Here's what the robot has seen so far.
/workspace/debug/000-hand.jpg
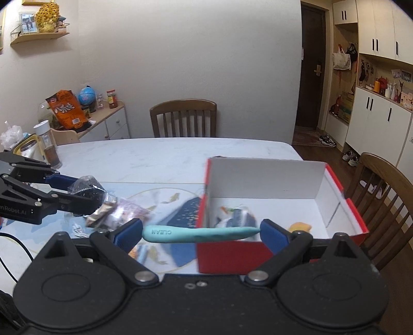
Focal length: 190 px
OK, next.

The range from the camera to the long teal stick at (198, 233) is 13 cm.
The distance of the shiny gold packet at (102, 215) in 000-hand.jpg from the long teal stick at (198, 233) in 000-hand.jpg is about 30 cm.
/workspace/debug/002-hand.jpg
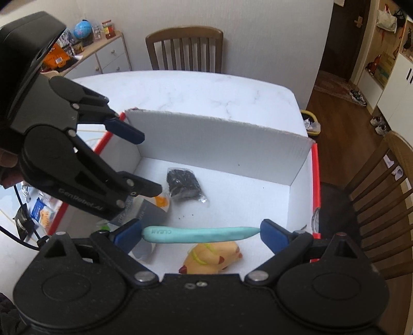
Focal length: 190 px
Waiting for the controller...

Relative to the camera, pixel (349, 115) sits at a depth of 160 cm.
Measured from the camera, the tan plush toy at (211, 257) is 20 cm away.
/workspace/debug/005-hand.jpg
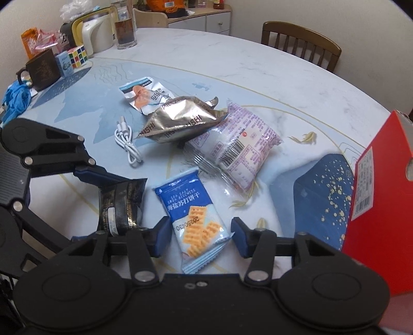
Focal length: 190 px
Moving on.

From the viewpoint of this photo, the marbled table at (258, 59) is 39 cm away.
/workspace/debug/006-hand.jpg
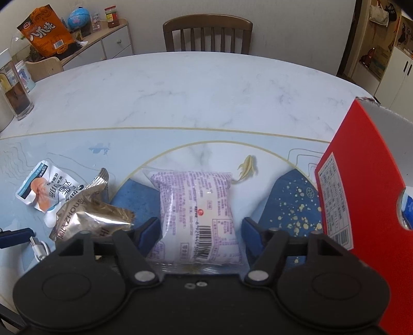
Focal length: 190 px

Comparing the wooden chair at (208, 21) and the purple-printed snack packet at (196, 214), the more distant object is the wooden chair.
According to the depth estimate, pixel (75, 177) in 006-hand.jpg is 21 cm from the camera.
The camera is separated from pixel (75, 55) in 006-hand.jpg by 49 cm.
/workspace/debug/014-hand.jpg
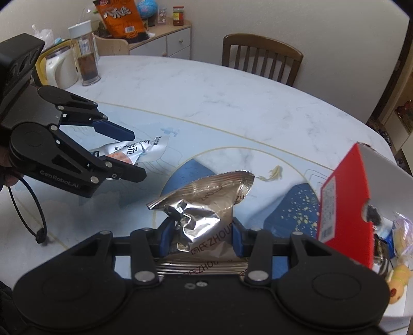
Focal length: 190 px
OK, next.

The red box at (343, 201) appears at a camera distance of 19 cm.
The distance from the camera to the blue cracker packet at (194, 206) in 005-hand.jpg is 15 cm.
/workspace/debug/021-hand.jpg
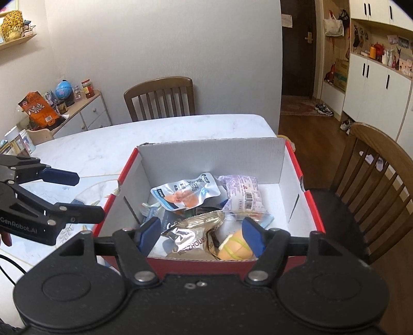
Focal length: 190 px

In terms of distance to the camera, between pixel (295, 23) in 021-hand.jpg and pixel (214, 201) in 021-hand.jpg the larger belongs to pixel (295, 23) in 021-hand.jpg.
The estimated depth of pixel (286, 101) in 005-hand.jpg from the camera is 29 cm.
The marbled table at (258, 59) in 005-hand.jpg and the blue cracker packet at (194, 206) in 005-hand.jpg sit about 41 cm from each other.
